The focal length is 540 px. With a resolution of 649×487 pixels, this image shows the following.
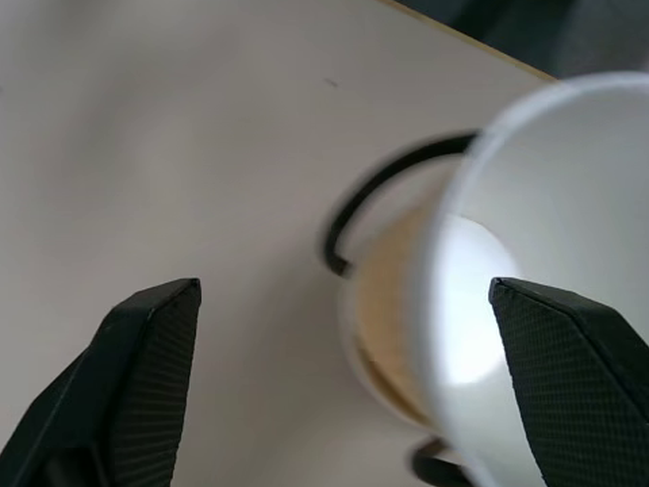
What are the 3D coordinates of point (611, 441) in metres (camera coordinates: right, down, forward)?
(0.035, 0.025, 0.067)

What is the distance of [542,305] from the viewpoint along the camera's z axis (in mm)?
85

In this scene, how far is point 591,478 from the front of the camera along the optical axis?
0.233 feet

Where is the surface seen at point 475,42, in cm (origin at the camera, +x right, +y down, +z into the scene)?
(8.0, -10.7, 28.9)

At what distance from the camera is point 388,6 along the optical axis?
0.311 meters

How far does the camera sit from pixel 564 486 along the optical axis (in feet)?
0.255

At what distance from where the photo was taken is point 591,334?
74 mm

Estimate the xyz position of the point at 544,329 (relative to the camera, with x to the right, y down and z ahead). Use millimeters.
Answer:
(34, 13, 85)

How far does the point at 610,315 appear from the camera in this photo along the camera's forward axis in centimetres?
7.6

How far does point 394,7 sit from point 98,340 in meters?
0.291

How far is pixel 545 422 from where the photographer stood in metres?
0.083

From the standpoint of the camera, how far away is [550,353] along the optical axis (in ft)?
0.271

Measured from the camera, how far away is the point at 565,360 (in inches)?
3.06
